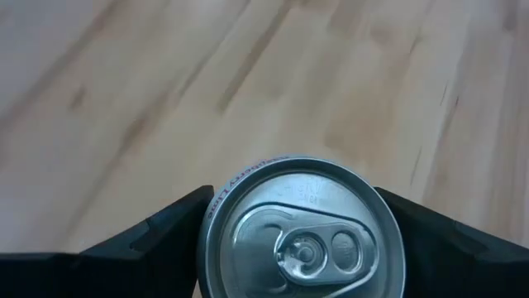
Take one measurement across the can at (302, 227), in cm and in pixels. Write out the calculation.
Real size ~ 6.2 cm
Edges: (202, 227), (397, 227)
Size in pixels = 397 - 202 = 195 px
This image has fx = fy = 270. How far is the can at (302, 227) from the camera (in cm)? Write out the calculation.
Distance from the camera = focal length * real size / size in pixels = 270 * 6.2 / 195 = 8.6 cm
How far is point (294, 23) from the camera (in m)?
0.279
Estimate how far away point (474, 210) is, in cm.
20.9
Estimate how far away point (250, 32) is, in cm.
27.4
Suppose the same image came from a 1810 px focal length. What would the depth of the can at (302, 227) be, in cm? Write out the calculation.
Distance from the camera = focal length * real size / size in pixels = 1810 * 6.2 / 195 = 57.5 cm
